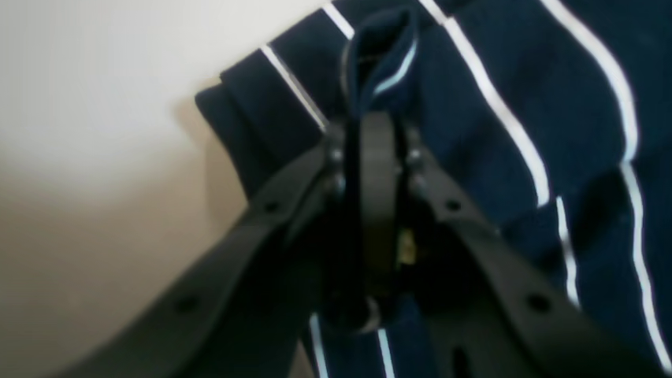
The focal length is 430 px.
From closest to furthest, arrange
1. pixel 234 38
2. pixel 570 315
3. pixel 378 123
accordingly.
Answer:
pixel 570 315
pixel 378 123
pixel 234 38

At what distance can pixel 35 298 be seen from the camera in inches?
8.11

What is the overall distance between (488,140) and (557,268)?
64mm

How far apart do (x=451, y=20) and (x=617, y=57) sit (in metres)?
0.057

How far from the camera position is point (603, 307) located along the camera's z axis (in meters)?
0.163

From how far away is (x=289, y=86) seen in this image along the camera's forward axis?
0.505 feet

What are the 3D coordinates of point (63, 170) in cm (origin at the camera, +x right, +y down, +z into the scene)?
(-11.4, -0.8, 18.9)

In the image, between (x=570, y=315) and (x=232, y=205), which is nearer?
(x=570, y=315)

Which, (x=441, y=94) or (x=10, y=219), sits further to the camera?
(x=10, y=219)

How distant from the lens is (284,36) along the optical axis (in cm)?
15.5

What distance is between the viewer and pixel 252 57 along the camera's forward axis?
0.158 meters

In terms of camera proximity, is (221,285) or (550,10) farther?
(550,10)

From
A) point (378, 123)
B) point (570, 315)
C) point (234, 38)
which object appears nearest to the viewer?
point (570, 315)

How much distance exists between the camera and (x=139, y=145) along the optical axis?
0.584ft

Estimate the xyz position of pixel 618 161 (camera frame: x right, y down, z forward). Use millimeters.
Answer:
(98, -9, 140)

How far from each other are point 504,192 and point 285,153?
76mm

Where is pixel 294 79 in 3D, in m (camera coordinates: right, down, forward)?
(-0.015, -0.040, 0.154)

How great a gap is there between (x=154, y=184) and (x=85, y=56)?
5.8 centimetres

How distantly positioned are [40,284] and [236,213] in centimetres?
10.3

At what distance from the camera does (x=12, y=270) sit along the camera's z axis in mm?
206

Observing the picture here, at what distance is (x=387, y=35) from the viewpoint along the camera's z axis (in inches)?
5.15

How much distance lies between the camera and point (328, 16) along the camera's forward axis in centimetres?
15.1

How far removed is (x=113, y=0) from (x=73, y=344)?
15.1 centimetres
